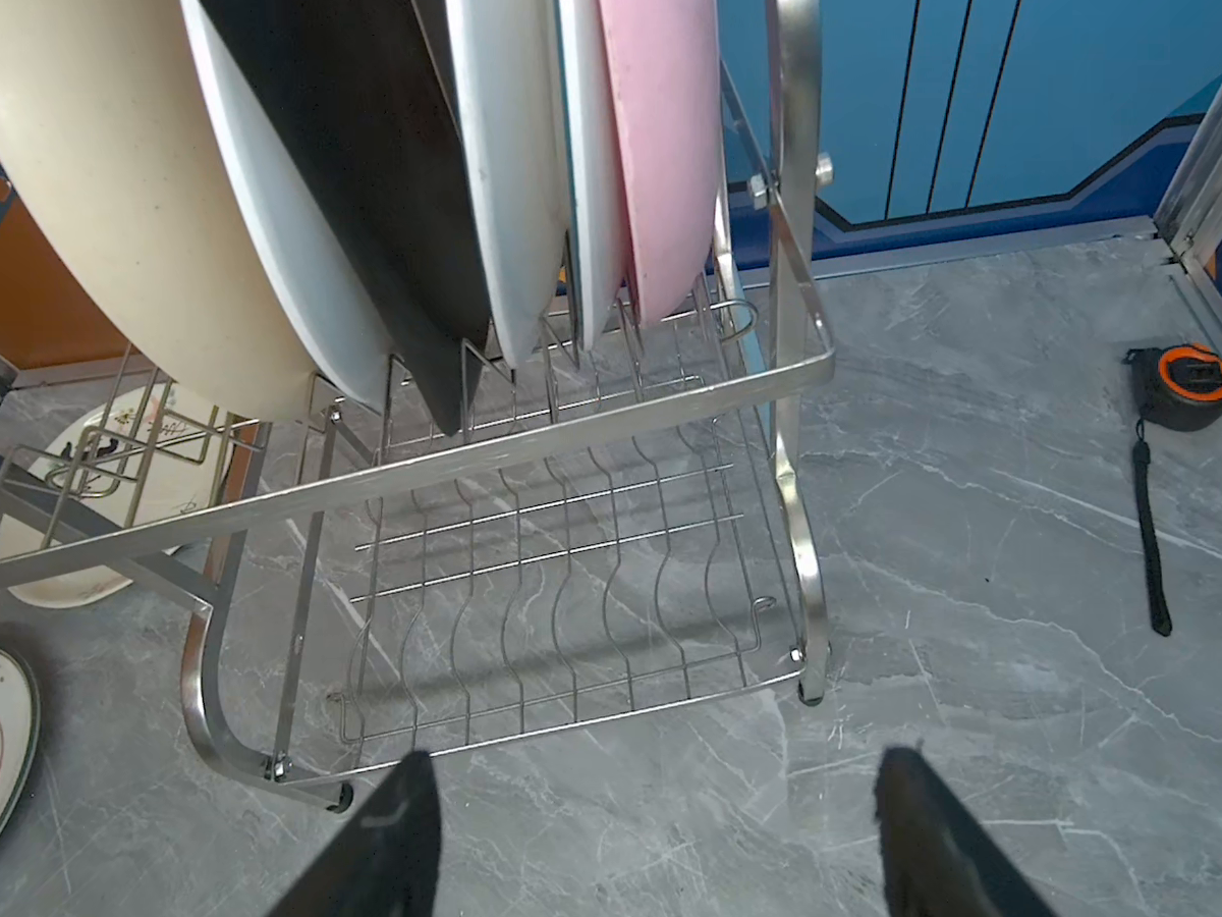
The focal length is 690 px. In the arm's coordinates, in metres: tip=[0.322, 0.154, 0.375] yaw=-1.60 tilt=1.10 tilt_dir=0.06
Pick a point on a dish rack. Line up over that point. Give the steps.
Dish rack: pixel (549, 570)
Going straight down, the gripper lands at: (760, 889)
Gap right in the image ≈ -0.137 m
Gap up in the image ≈ 0.186 m
Image right, in the arm's axes = (cos(yaw), sin(yaw)) = (cos(-1.60), sin(-1.60)) = (-0.029, -1.000)
Image up, in the arm's axes = (-sin(yaw), cos(yaw)) = (1.000, -0.029)
Move = gap right × image right + gap up × image up = -0.137 × (-0.029, -1.000) + 0.186 × (1.000, -0.029) = (0.190, 0.132) m
Target = tip + move = (0.322, 0.154) + (0.190, 0.132) = (0.512, 0.286) m
Length of the move = √(0.190² + 0.132²) = 0.231 m
Lined up before moving (within 0.02 m)? 0.231 ≥ 0.02, so no
